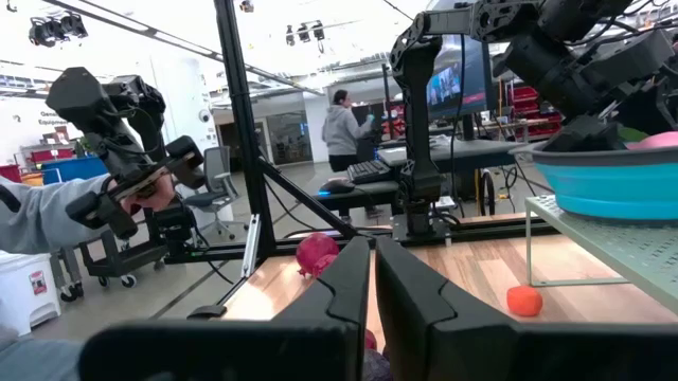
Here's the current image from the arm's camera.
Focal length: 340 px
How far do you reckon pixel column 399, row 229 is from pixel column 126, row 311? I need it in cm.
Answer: Somewhere around 260 centimeters.
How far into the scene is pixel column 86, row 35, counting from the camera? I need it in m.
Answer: About 4.22 meters.
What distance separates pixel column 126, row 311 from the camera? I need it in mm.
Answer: It's about 2561 millimeters away.
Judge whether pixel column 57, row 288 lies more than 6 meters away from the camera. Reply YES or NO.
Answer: NO.
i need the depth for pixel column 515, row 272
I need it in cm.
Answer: Roughly 57 centimeters from the viewpoint.
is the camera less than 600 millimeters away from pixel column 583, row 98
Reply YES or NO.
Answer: YES.
